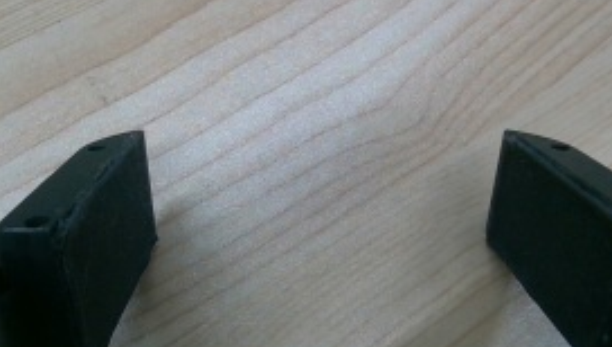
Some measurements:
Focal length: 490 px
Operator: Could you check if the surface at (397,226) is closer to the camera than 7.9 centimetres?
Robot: No
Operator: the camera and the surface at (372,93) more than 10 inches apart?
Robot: No
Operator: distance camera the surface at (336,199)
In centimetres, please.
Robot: 10.6 centimetres
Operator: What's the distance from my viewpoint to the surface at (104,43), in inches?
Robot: 4.8 inches
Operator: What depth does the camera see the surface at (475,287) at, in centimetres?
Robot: 9.9 centimetres
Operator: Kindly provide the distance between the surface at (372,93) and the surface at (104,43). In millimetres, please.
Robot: 68 millimetres
